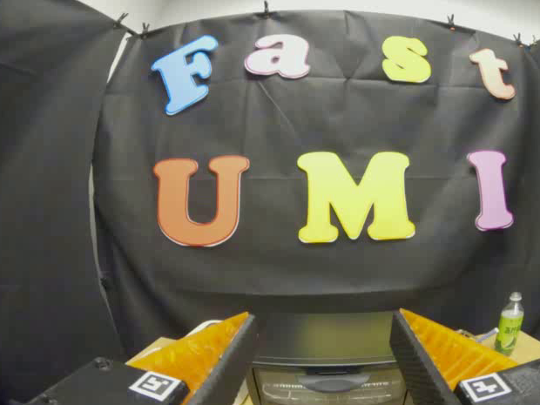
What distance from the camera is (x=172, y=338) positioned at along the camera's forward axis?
82.3cm

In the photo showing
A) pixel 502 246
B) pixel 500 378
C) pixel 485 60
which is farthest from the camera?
pixel 485 60

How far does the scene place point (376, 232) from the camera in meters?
0.784

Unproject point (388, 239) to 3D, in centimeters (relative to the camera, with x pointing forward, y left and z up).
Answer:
(77.4, -34.3, -12.3)

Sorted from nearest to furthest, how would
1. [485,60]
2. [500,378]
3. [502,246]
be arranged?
[500,378], [502,246], [485,60]

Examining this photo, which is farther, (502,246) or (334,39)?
(334,39)

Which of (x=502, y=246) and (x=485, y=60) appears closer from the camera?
(x=502, y=246)

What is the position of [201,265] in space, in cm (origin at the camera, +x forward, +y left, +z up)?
(83.0, 21.2, -21.2)

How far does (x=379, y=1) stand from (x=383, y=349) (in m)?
1.652

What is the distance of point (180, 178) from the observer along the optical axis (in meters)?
0.909

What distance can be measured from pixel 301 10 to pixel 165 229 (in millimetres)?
1230

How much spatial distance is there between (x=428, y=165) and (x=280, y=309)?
0.701 meters

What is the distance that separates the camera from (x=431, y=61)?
921 mm

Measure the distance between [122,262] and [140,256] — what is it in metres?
0.094

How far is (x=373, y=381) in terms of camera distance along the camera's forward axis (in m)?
0.345

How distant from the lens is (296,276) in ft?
2.569

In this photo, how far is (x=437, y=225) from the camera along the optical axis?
0.758 meters

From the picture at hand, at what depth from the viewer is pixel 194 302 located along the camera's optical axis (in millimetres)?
810

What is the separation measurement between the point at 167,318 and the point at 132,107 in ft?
2.932

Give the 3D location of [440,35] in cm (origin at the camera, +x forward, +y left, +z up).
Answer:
(94.7, -74.0, 93.7)

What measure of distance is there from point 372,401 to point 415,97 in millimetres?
1076

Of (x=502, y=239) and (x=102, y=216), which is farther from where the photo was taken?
(x=102, y=216)

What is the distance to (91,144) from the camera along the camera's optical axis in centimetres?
91.8
